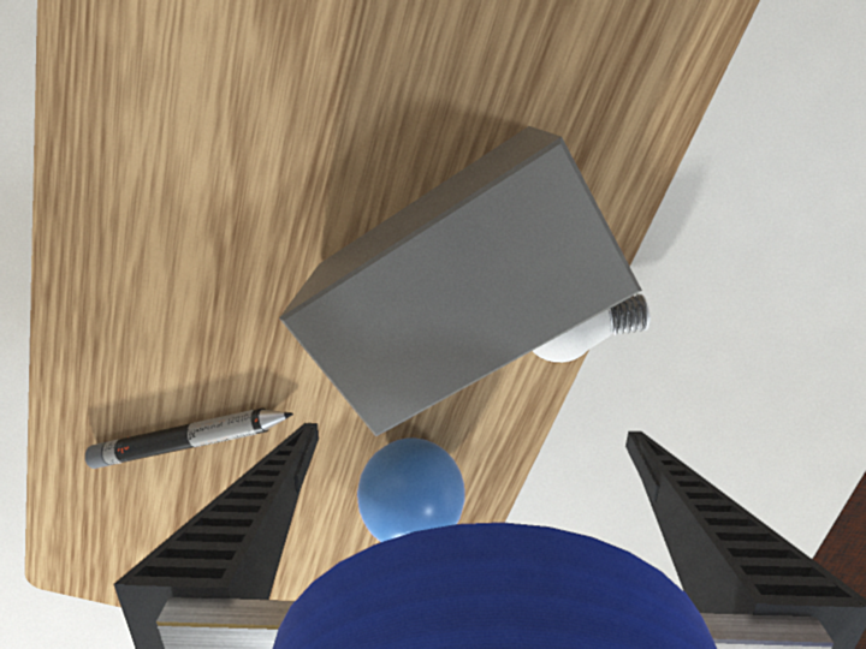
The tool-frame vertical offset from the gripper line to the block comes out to 41 mm up.
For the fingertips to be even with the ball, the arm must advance 46 mm.
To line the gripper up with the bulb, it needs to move 56 mm to the right.
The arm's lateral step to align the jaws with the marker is 140 mm to the left.
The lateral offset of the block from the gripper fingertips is 4 mm to the left.
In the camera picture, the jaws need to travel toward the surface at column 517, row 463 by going down.
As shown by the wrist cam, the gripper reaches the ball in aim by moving down.
